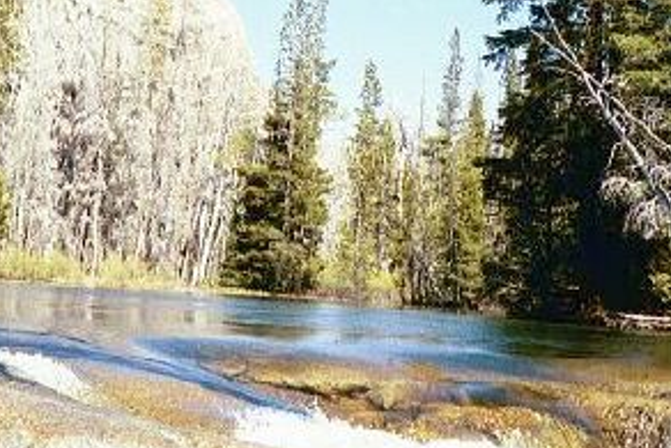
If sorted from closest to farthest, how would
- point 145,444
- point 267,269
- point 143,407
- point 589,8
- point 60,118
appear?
1. point 145,444
2. point 143,407
3. point 589,8
4. point 267,269
5. point 60,118

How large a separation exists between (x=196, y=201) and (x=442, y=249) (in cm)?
2034

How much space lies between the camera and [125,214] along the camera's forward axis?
7217cm

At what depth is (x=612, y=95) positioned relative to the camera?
90.9ft

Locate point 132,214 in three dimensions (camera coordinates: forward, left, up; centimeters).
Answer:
(7332, 1596, 75)

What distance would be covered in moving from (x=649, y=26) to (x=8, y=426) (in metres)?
26.2

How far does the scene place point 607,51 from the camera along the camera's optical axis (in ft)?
98.6

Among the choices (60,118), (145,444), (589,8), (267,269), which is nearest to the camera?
(145,444)

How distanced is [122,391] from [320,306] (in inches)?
1154

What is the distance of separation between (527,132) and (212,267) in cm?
4211

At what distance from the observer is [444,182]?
228ft

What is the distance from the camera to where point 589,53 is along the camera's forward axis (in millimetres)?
31027

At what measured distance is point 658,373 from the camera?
55.3ft

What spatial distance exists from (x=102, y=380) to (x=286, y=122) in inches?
1802

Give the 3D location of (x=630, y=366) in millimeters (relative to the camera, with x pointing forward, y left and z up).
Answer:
(17630, -5214, -2469)

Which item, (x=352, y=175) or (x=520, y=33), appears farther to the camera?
(x=352, y=175)

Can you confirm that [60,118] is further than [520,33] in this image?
Yes

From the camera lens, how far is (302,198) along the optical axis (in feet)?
180

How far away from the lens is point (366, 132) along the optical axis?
7840cm

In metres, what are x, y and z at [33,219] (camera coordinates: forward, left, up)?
(75.59, 24.58, 0.38)

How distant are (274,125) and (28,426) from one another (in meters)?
49.6

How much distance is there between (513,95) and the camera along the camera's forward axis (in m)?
36.6

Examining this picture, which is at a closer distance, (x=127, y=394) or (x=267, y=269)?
(x=127, y=394)
